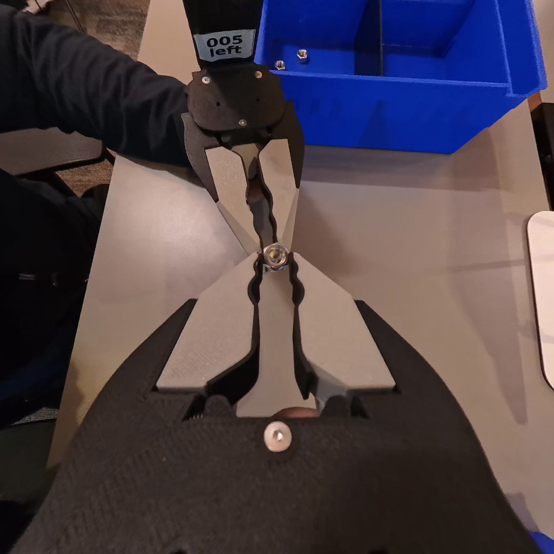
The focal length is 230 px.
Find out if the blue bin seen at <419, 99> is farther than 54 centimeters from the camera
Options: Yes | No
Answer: No
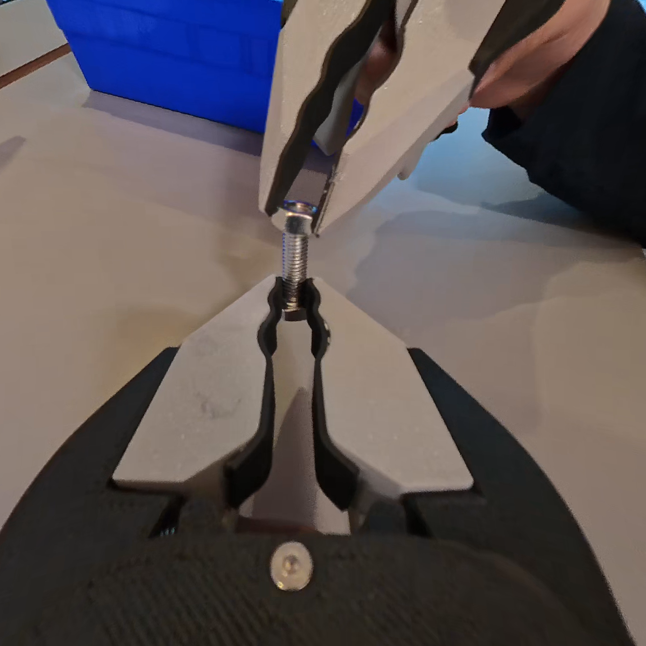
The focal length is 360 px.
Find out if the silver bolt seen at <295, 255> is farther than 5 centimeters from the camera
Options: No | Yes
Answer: Yes
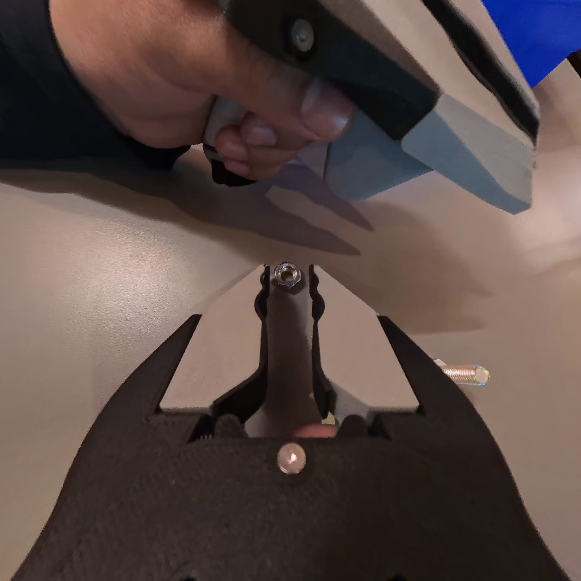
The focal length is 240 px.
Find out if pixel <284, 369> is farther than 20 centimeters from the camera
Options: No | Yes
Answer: No
